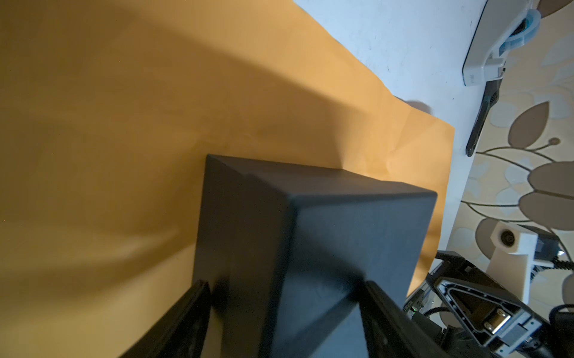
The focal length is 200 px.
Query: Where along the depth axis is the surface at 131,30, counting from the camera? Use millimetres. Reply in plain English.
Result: Around 76 mm.
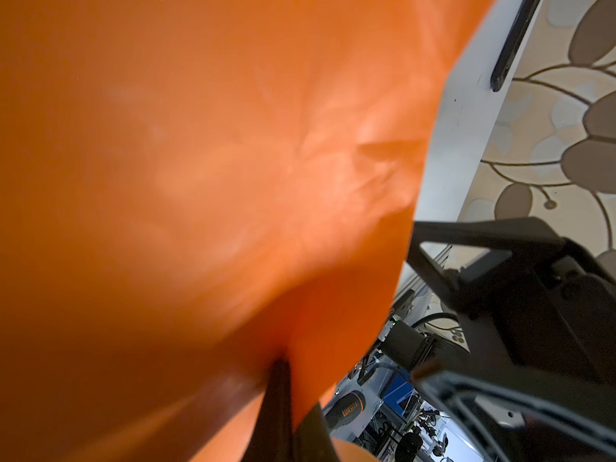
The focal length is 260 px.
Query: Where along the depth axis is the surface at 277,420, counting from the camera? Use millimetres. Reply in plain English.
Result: Around 66 mm.
